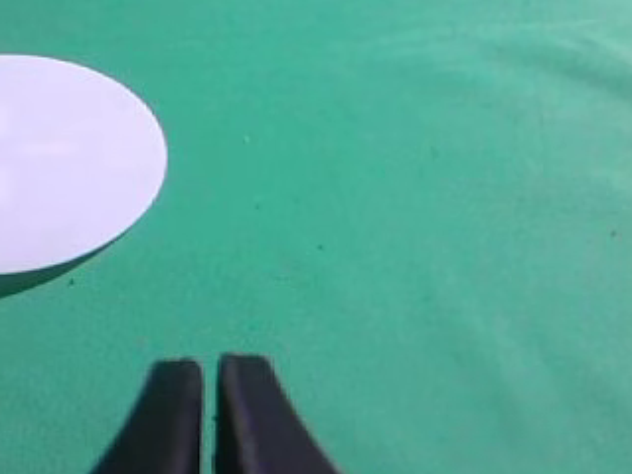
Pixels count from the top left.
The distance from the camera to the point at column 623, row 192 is 33.4 centimeters.
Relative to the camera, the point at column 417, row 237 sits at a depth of 31.8 centimeters.
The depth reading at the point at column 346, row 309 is 29.6 centimeters.
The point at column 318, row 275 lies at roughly 30.6 centimeters from the camera.
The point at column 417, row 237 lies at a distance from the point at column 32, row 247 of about 12.4 centimeters.
